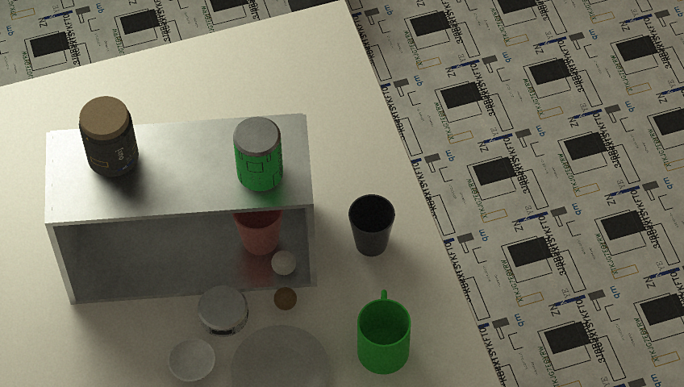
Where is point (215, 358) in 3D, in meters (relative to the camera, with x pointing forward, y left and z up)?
(2.734, 0.213, -0.278)

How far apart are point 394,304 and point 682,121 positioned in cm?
166.6

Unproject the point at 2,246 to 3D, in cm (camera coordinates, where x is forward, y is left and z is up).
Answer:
(285.2, 59.7, -9.3)

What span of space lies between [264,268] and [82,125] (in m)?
0.47

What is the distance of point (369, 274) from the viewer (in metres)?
2.82

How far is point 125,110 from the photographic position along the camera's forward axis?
2.53 m

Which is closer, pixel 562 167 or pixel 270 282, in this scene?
pixel 270 282

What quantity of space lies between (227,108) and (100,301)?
453 mm

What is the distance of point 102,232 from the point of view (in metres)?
2.85

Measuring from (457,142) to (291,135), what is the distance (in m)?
1.48

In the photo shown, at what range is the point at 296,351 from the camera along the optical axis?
2.73 metres

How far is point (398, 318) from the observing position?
270.7cm

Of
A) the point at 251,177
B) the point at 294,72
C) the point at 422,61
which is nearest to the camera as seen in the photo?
the point at 251,177

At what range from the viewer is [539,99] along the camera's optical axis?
13.593 feet

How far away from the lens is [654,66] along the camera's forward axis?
13.763 feet

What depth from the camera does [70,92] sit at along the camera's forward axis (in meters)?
3.03

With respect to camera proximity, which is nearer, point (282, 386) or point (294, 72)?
point (282, 386)
